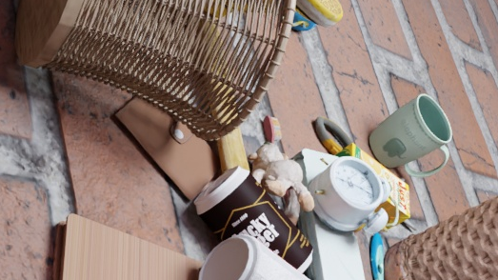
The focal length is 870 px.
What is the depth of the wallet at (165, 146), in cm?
94.7
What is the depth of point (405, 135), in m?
1.259
